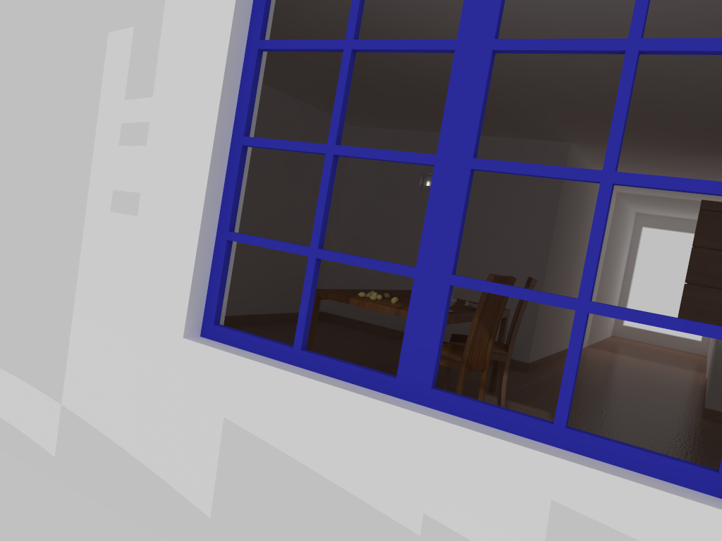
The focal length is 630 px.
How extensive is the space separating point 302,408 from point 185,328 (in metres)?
0.55

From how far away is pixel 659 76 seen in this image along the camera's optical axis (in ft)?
13.2

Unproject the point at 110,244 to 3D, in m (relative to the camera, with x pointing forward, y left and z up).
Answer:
(2.39, 0.96, 0.10)

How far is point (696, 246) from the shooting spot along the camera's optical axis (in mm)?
5684

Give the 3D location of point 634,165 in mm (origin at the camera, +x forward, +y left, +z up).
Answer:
(7295, -3187, 1230)

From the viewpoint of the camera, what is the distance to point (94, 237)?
2433 millimetres

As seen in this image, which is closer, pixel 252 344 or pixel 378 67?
pixel 252 344

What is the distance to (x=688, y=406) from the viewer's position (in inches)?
251

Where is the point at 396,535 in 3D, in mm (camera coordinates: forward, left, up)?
(1762, -100, -748)

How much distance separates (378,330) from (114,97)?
18.2 ft

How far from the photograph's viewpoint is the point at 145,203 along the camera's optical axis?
2.30 m

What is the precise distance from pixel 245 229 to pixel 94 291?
409 centimetres

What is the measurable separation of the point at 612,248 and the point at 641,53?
9572 mm

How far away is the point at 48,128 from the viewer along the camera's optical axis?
8.51 ft

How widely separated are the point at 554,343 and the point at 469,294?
1481mm

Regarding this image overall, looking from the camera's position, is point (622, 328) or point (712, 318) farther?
point (622, 328)

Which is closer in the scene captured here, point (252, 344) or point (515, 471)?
point (515, 471)

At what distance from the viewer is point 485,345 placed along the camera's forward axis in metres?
4.26

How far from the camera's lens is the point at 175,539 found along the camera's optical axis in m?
2.17

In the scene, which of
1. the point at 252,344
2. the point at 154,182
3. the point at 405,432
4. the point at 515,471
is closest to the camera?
the point at 515,471

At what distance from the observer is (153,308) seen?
7.43 feet

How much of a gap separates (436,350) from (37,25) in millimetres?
2203

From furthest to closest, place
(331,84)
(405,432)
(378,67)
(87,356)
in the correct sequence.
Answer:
1. (331,84)
2. (378,67)
3. (87,356)
4. (405,432)
